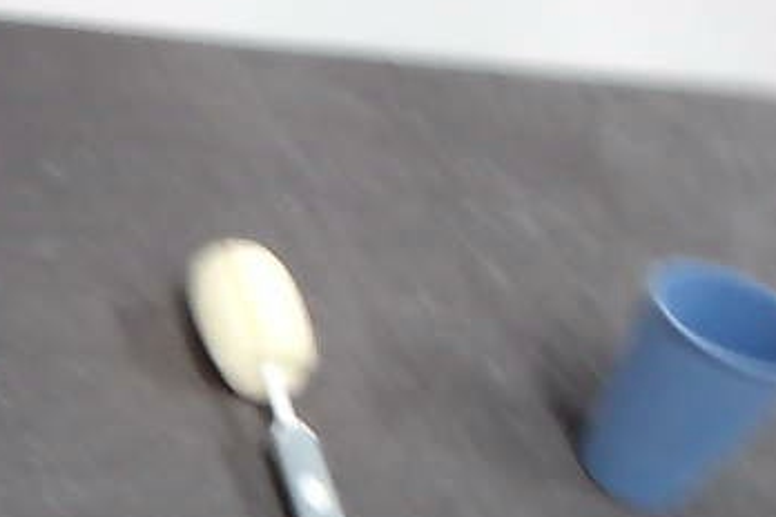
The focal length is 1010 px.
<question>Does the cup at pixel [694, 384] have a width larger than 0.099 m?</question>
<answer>No.</answer>
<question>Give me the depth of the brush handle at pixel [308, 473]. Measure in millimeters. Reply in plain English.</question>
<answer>The range from the camera to the brush handle at pixel [308, 473] is 438 mm.</answer>
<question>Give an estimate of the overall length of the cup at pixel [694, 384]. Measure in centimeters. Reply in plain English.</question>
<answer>Judging from the image, the cup at pixel [694, 384] is about 12.3 cm long.</answer>
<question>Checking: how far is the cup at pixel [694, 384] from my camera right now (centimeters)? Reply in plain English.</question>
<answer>Looking through the camera, the cup at pixel [694, 384] is about 45.2 cm away.</answer>
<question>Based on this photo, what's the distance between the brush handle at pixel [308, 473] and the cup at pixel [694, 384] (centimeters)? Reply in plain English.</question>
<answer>The real-world distance between the brush handle at pixel [308, 473] and the cup at pixel [694, 384] is approximately 17.7 cm.</answer>
